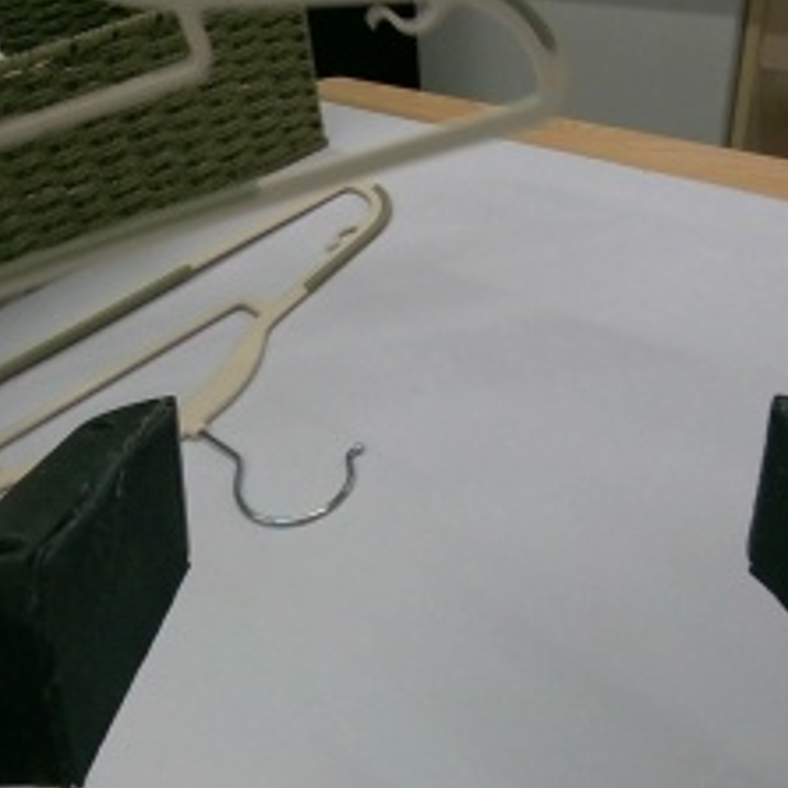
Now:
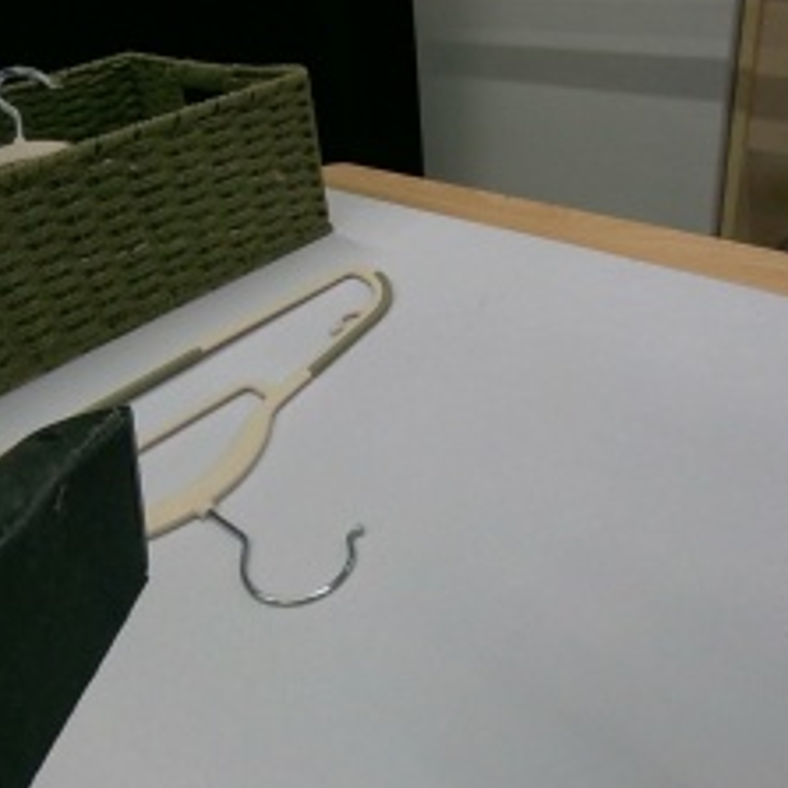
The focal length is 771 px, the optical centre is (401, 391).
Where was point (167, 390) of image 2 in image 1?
[157, 309]
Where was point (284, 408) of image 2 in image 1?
[278, 325]
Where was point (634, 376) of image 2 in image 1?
[646, 290]
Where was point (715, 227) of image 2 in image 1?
[727, 140]
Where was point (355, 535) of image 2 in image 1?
[354, 453]
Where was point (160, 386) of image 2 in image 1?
[149, 305]
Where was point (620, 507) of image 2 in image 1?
[631, 423]
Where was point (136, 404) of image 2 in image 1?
[123, 324]
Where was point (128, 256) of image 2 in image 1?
[111, 169]
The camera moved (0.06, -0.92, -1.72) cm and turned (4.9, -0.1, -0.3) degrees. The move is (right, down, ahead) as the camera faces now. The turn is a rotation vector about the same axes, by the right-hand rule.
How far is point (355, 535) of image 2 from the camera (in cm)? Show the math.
Same point in image 1: (354, 453)
Lens distortion: small
Corrected for the turn = (354, 453) rotated by (-4.9, 0.1, 0.3) degrees = (354, 520)
Shift in y = 520 − 535 = -15 px
Pixels from centre = 520 − 391 = 129 px
Depth = (focal length × move down − pixels from centre × move ahead) / shift = (771 × (-0.92) − 129 × (-1.72)) / (-15) = (-709.32 − (-221.88)) / (-15) = -487.44 / (-15) = 32.5 cm
